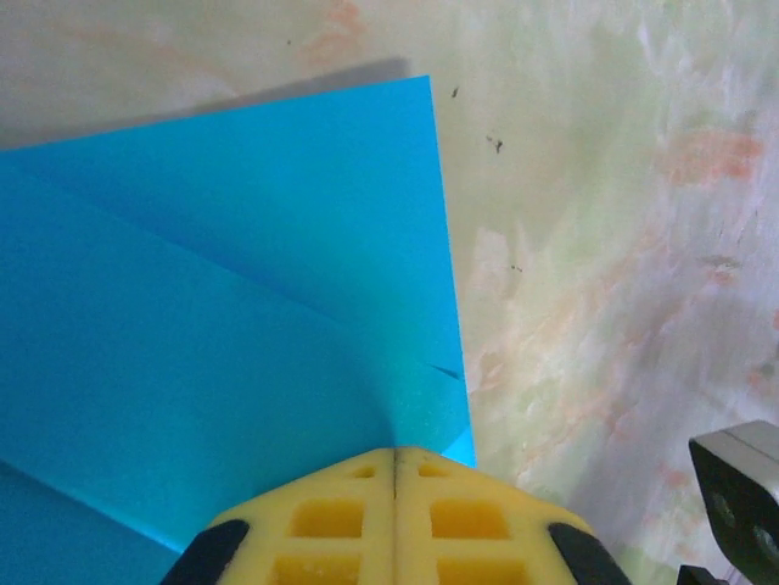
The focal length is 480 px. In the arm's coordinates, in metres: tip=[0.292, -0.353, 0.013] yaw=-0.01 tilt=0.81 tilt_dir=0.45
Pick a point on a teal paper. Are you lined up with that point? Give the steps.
Teal paper: at (228, 316)
Going straight down, the gripper lands at: (395, 441)
Gap right in the picture ≈ -0.032 m
Gap up in the picture ≈ 0.031 m
Picture right, in the arm's axes = (cos(yaw), sin(yaw)) = (cos(-0.01), sin(-0.01)) = (1.000, -0.010)
Picture up, in the arm's axes = (-sin(yaw), cos(yaw)) = (0.010, 1.000)
Move = gap right × picture right + gap up × picture up = -0.032 × (1.000, -0.010) + 0.031 × (0.010, 1.000) = (-0.032, 0.031) m
New position = tip + move = (0.292, -0.353) + (-0.032, 0.031) = (0.260, -0.322) m
Length of the move = √((-0.032)² + 0.031²) = 0.045 m
Lined up (within 0.02 m)? 0.045 ≥ 0.02, so no
